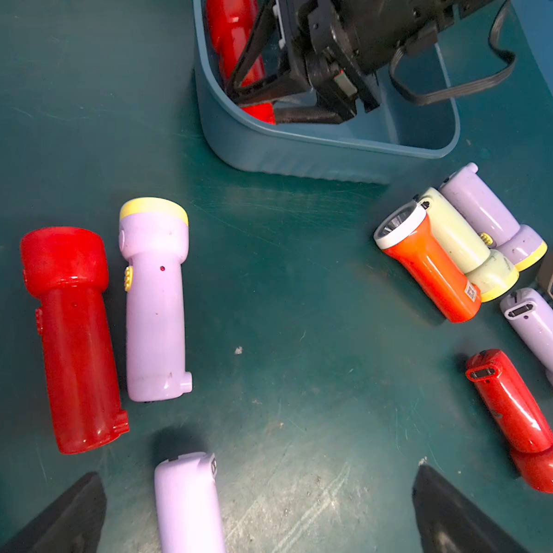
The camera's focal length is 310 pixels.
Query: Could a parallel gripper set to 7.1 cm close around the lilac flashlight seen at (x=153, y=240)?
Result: Yes.
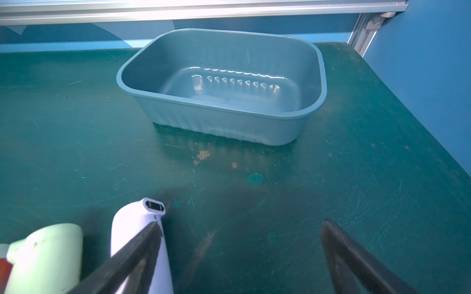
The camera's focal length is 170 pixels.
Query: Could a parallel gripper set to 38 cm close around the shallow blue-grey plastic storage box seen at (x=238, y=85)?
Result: Yes.
